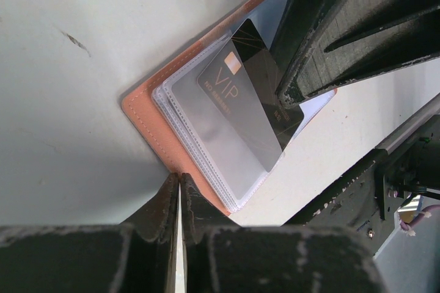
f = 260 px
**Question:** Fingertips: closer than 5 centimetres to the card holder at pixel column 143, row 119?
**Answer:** Yes

